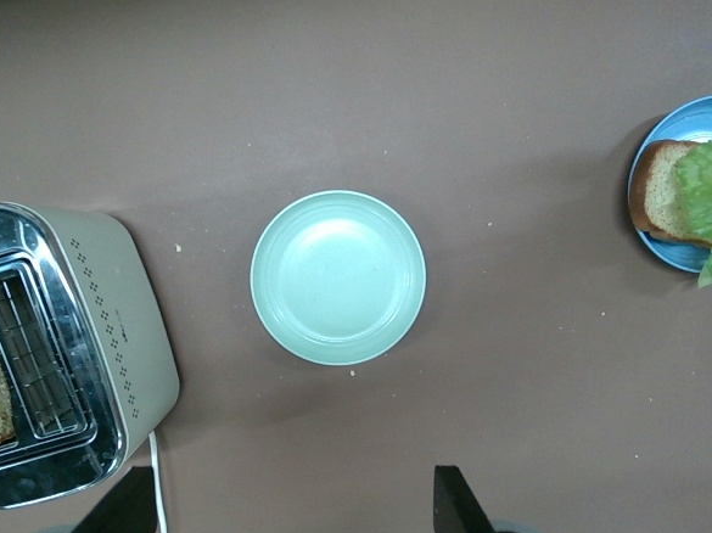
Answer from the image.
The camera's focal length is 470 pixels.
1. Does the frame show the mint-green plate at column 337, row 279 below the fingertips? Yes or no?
No.
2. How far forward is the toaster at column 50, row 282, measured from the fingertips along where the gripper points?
About 21.4 cm along the axis.
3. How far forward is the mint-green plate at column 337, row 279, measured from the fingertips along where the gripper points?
About 39.4 cm along the axis.
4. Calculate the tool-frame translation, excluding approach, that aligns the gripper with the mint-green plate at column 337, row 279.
Shift 2.3 cm right and 4.9 cm up.
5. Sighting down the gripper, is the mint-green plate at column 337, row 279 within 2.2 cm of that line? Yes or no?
No
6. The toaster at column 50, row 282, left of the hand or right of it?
Hmm, left.
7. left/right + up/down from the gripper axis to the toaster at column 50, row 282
It's 21.0 cm left and 5.5 cm up.
